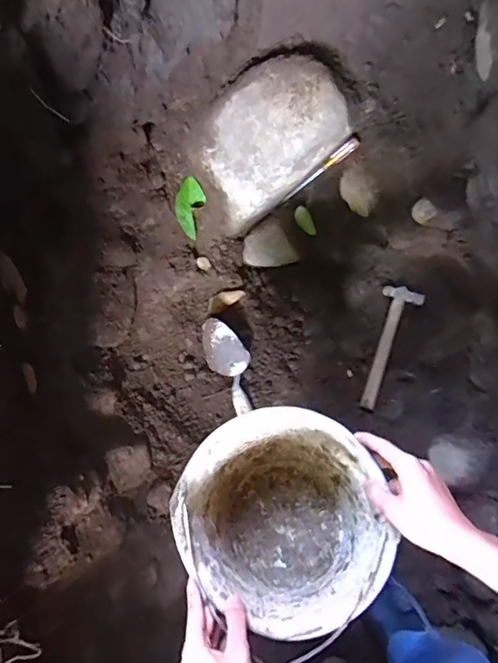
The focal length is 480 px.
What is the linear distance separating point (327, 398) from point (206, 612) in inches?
22.62

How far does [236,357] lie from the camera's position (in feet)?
3.41

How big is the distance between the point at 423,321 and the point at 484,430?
0.767 ft

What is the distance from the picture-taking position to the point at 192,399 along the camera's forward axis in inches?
40.99

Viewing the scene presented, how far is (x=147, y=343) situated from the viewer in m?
1.04

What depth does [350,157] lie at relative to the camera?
1001mm

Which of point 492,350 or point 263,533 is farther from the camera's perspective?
point 492,350

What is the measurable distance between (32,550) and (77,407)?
0.25 metres

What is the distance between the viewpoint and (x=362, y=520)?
0.62 m

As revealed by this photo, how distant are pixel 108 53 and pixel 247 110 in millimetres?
276

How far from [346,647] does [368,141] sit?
1005 millimetres

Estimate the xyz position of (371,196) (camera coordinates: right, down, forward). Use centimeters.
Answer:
(24.3, -27.1, 96.0)

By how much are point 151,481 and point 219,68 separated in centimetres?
83.0

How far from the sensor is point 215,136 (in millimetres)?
960

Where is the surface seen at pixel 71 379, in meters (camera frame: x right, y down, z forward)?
(-0.340, 0.092, 0.902)

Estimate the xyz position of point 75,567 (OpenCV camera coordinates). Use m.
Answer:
(-0.298, 0.403, 0.823)

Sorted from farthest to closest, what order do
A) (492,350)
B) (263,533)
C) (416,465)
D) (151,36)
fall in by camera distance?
(492,350) > (151,36) > (263,533) > (416,465)

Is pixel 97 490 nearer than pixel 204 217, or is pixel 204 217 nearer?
pixel 97 490

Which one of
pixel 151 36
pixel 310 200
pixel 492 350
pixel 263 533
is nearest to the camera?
pixel 263 533

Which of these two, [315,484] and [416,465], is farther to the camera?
[315,484]

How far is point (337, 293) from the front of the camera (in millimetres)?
1081

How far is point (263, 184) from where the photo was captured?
0.96 m

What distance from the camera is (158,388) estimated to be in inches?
40.60
